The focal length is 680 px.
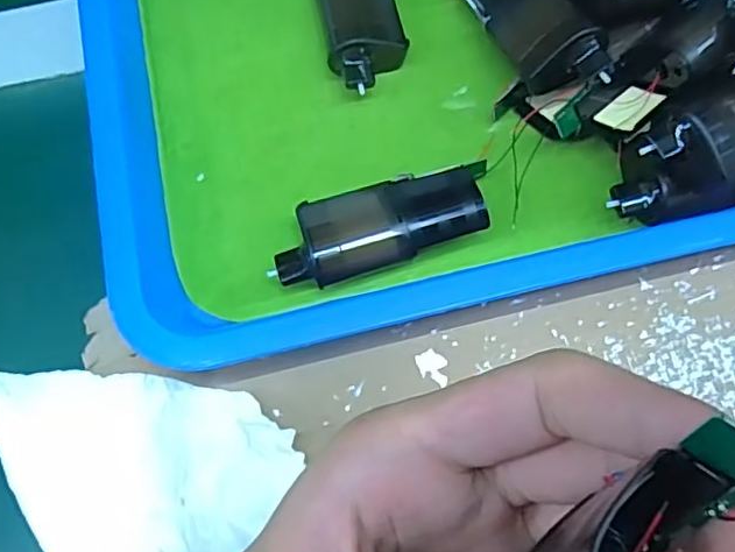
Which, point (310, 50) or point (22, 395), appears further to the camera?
point (310, 50)

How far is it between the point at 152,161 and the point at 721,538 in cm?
26.4

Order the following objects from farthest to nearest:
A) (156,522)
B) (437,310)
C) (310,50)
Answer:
(310,50) → (437,310) → (156,522)

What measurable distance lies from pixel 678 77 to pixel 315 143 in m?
0.159

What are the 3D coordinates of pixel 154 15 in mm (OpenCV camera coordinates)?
(-106, -130, 340)

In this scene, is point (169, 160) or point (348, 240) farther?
point (169, 160)

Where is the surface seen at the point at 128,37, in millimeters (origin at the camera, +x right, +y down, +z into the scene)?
(-112, -112, 319)

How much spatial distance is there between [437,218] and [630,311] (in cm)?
9.3

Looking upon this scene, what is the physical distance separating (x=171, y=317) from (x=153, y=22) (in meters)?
0.159

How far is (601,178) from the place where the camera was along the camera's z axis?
0.306 meters

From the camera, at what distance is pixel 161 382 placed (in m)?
0.272

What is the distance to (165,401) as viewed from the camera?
271 mm

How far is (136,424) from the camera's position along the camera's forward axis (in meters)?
0.266

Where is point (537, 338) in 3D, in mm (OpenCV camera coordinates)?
(72, 26, 284)

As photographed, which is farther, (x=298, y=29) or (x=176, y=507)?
(x=298, y=29)

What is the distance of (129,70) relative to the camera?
311mm

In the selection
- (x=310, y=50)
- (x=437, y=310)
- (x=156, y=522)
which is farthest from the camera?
(x=310, y=50)

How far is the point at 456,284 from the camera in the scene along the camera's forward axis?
294mm

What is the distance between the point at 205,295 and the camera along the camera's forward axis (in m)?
0.291

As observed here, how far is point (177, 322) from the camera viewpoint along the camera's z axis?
0.273 metres

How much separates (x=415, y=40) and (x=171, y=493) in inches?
9.10

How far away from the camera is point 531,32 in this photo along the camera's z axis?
299 mm

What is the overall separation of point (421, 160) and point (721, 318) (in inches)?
5.78
